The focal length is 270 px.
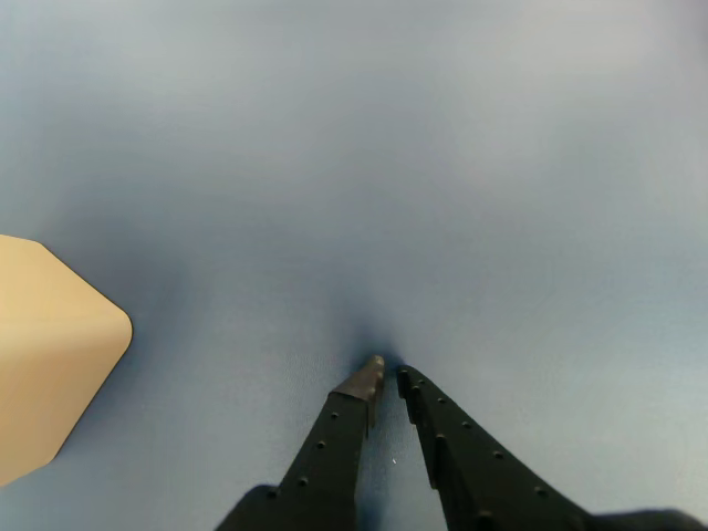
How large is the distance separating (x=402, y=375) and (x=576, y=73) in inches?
6.50

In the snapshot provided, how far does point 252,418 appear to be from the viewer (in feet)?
0.428

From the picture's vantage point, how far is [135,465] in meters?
0.131

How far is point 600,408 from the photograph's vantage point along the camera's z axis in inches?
4.94

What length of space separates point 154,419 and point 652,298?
244 mm

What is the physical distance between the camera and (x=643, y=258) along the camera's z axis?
0.413ft

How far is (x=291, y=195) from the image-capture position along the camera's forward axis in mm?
132

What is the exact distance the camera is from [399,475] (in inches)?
4.95

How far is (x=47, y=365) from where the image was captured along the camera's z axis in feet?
0.316

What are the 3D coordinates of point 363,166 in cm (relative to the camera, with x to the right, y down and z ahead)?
(0.8, -4.8, 13.1)

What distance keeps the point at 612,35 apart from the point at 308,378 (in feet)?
0.733

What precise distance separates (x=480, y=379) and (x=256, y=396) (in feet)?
0.348

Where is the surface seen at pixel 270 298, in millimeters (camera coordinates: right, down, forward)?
(-36, 16, 131)

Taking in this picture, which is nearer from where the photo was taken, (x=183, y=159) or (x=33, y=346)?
(x=33, y=346)

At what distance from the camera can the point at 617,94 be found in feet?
0.420

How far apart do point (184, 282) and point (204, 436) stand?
2.93 inches

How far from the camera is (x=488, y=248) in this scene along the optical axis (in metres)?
0.128

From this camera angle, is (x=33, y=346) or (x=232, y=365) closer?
(x=33, y=346)

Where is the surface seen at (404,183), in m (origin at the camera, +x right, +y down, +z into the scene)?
(0.028, -0.039, 0.130)

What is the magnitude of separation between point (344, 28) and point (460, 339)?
6.35 inches
